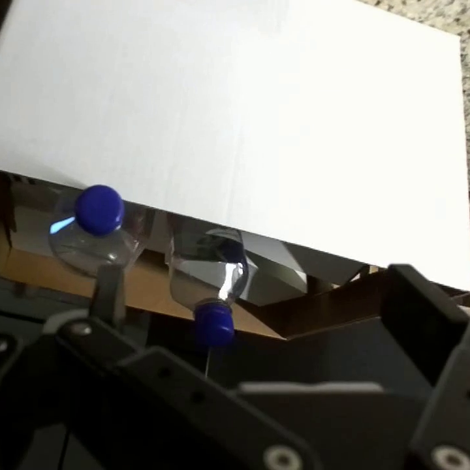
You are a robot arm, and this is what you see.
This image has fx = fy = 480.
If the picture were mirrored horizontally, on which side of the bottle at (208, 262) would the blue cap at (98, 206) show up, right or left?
Right.

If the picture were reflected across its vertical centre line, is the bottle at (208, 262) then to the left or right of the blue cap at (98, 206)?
Left.

